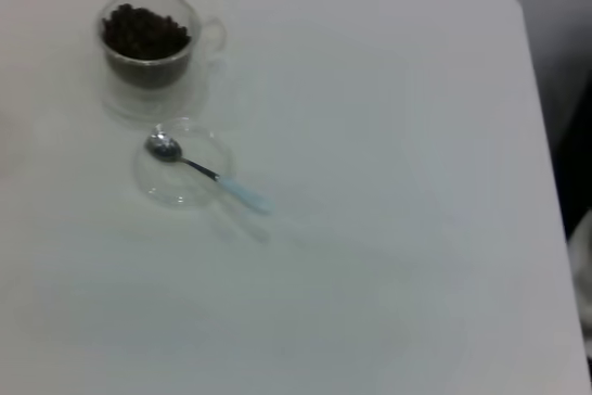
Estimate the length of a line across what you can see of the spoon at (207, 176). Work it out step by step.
Physical span ~ 12.1 cm
Endpoints: (149, 138), (263, 213)
Span in the image = sqrt((263 - 149)**2 + (213 - 138)**2) = 136 px
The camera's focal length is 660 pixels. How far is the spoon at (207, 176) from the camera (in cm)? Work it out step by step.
Depth = focal length * physical span / span in the image = 660 * 12.1 / 136 = 58.7 cm
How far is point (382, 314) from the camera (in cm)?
51.3
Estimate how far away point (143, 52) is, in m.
0.549
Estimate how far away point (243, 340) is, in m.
0.495
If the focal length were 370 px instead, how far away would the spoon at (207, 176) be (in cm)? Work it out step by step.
Depth = focal length * physical span / span in the image = 370 * 12.1 / 136 = 32.9 cm
